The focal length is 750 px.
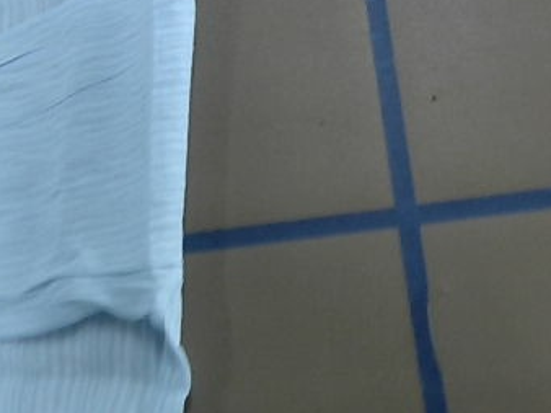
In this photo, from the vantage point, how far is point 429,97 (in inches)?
14.24

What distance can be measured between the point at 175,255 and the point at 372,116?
0.11 m

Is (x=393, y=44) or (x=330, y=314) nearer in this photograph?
(x=330, y=314)

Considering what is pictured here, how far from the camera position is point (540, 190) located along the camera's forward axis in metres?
0.34

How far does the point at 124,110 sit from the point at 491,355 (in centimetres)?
21.0

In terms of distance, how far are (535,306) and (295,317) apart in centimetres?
10.6

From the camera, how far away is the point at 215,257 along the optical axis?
1.148 ft

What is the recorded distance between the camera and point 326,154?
1.178ft

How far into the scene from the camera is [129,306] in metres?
0.34

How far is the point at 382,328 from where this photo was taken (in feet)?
1.08

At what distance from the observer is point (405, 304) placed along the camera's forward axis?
333 millimetres

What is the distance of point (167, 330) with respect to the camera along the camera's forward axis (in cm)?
32.9

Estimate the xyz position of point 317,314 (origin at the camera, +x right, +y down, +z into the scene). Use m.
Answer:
(0.019, 0.048, 0.336)

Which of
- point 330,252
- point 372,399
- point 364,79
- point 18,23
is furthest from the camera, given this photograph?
point 18,23

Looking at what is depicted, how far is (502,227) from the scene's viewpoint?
338 millimetres

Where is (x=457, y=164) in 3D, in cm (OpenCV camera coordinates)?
(8.5, -2.0, 35.0)

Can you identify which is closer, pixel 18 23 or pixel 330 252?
pixel 330 252

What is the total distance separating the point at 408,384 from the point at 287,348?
0.181 feet

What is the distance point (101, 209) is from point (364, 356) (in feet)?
0.46

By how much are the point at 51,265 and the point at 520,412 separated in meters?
0.22

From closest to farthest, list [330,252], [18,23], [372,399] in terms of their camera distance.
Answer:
[372,399]
[330,252]
[18,23]

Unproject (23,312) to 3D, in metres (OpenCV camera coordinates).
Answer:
(-0.116, 0.049, 0.350)

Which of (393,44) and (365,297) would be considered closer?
(365,297)
